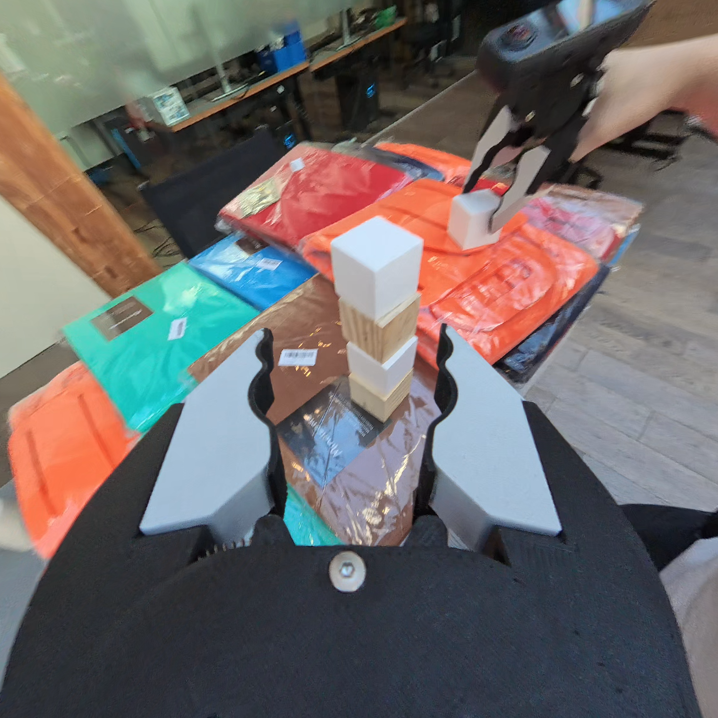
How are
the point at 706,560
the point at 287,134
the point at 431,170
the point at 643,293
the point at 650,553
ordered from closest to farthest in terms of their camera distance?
the point at 706,560 → the point at 650,553 → the point at 431,170 → the point at 643,293 → the point at 287,134

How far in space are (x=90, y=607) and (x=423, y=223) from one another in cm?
49.6

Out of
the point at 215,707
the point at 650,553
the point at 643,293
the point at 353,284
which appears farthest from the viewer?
the point at 643,293

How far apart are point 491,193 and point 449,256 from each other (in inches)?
3.50

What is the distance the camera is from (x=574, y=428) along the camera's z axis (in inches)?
50.05

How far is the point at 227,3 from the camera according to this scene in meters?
1.869

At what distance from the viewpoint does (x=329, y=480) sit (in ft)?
1.057

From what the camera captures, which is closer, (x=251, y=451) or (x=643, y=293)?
(x=251, y=451)

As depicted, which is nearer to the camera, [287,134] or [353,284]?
[353,284]

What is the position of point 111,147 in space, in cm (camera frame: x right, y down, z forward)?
(-296.5, -253.8, 366.1)

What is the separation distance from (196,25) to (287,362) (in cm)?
259.0

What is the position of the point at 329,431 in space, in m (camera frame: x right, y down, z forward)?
(-0.033, 0.082, 0.352)

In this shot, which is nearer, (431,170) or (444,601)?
(444,601)

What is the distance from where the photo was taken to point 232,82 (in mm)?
2292

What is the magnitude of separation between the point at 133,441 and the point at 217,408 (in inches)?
18.55

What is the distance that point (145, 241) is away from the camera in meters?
2.742

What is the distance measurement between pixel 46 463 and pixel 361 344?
21.54 inches

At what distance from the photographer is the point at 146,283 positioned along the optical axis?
2.190 ft

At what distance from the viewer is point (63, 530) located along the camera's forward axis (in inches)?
16.78

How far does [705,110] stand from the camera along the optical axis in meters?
0.264

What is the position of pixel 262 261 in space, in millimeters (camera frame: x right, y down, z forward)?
(-202, -205, 645)

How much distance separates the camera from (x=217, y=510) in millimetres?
63

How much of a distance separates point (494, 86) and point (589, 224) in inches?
17.90
